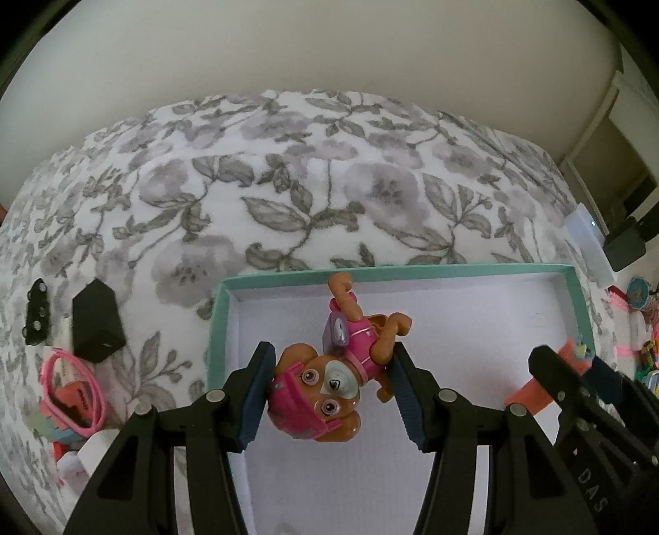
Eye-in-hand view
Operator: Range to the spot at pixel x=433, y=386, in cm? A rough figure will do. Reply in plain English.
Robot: The range from the camera to the spot at pixel x=433, y=386 is 8 centimetres.
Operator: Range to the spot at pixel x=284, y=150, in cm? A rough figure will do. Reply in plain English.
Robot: The range from the camera to the spot at pixel x=284, y=150 is 22 centimetres.
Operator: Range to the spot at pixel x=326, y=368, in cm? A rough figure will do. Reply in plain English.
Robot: The range from the camera to the spot at pixel x=326, y=368 is 10 centimetres.
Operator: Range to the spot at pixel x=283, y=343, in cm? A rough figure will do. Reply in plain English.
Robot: The range from the camera to the spot at pixel x=283, y=343 is 15 centimetres.
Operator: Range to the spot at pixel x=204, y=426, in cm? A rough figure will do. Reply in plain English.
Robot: The range from the camera to the spot at pixel x=204, y=426 is 6 centimetres.
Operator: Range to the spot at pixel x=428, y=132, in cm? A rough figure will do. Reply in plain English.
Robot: The range from the camera to the spot at pixel x=428, y=132 is 24 centimetres.
